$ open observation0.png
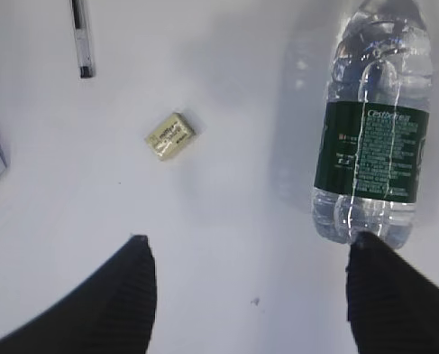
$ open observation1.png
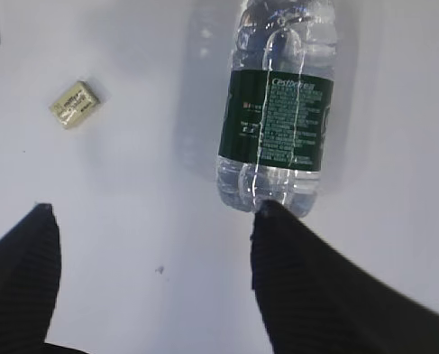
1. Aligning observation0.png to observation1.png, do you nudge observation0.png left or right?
left
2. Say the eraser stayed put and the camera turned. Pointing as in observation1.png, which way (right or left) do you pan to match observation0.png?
left
